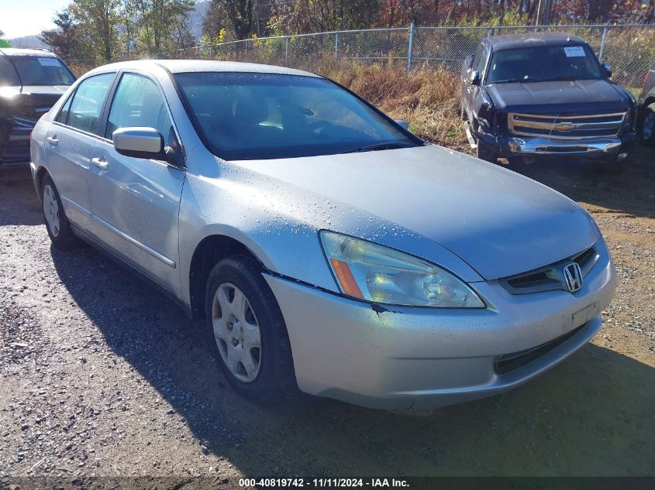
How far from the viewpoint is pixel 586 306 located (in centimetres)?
258

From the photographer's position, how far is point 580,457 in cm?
249

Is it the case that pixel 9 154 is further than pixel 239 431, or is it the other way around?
pixel 9 154

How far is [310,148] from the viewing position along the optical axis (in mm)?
3342

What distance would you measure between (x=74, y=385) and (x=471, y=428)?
6.79 ft

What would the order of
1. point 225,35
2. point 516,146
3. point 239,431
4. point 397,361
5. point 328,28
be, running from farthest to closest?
point 225,35 → point 328,28 → point 516,146 → point 239,431 → point 397,361

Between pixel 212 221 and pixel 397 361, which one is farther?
pixel 212 221

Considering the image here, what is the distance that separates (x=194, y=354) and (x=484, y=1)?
899 inches

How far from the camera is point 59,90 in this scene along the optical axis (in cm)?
816

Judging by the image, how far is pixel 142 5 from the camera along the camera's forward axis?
2708 cm

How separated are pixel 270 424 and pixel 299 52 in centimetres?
1590

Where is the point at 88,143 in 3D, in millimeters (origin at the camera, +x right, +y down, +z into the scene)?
(-1726, -734, 4137)

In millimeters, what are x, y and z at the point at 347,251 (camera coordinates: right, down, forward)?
(82, 25, 2338)

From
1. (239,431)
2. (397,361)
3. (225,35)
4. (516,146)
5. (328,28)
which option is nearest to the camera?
(397,361)

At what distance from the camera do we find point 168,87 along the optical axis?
3.43 metres

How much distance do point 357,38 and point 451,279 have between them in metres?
13.9

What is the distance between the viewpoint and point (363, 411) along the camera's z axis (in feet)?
9.29

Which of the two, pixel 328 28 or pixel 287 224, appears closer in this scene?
pixel 287 224

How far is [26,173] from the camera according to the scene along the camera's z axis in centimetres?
861

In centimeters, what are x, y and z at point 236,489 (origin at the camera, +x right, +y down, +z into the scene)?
(-37, 100, 234)

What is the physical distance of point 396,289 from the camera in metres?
2.26

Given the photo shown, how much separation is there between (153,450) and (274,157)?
5.22 ft

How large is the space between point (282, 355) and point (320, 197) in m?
0.73
